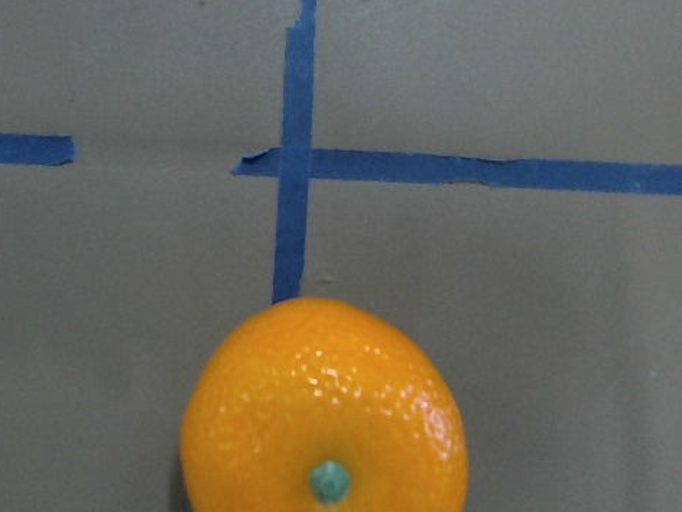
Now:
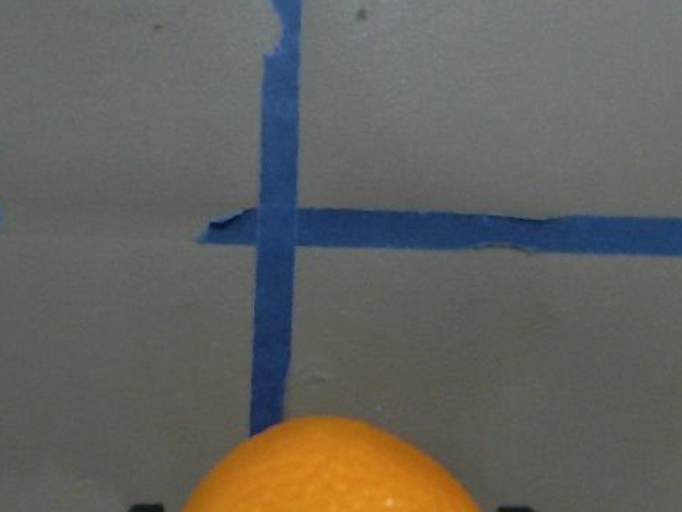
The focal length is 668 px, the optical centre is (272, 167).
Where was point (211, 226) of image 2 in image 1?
[243, 161]
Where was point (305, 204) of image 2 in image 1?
[318, 145]
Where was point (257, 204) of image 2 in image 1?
[280, 145]
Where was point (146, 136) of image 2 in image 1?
[192, 90]
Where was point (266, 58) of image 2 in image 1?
[288, 30]
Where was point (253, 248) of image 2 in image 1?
[276, 178]
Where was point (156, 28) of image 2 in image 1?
[201, 4]
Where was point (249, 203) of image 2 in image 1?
[273, 143]
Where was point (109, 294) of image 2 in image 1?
[162, 212]
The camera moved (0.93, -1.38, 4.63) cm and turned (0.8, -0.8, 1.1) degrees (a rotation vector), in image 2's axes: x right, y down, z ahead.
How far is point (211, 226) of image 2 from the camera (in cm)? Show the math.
Same point in image 1: (243, 161)
Lens distortion: small
Without the rotation = (243, 161) rotated by (-0.8, 0.8, -1.1) degrees = (252, 171)
Disparity in y = 171 - 226 = -55 px
Pixels from centre = 171 - 167 = 4 px
Depth = (focal length * move down - pixels from centre * move ahead) / disparity = (668 * (-1.38) - 4 * 4.63) / (-55) = (-921.84 - 18.52) / (-55) = -940.36 / (-55) = 17.1 cm
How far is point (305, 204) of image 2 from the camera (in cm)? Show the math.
Same point in image 1: (318, 145)
Lens distortion: small
Without the rotation = (318, 145) rotated by (-0.8, 0.8, -1.1) degrees = (327, 153)
Disparity in y = 153 - 204 = -51 px
Pixels from centre = 153 - 167 = -14 px
Depth = (focal length * move down - pixels from centre * move ahead) / disparity = (668 * (-1.38) - (-14) * 4.63) / (-51) = (-921.84 - (-64.82)) / (-51) = -857.02 / (-51) = 16.8 cm
